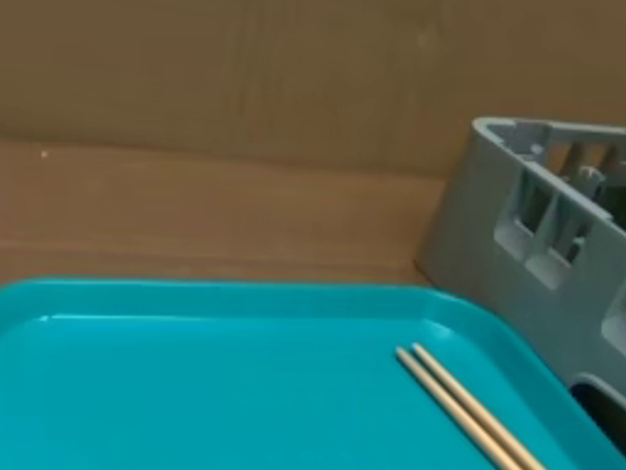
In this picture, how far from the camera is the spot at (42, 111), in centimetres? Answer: 57.7 centimetres
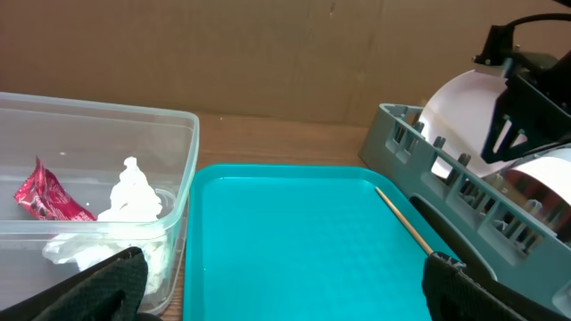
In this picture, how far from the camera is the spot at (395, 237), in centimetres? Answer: 36.6 centimetres
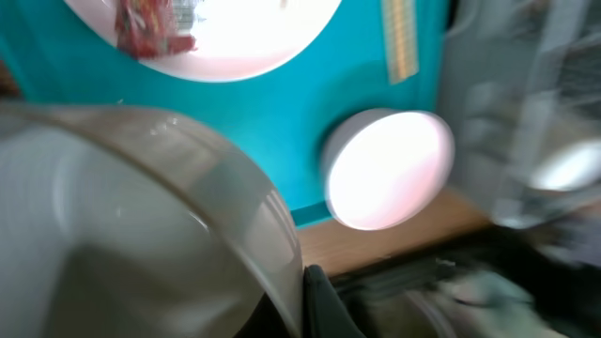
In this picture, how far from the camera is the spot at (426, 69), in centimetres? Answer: 27.2 centimetres
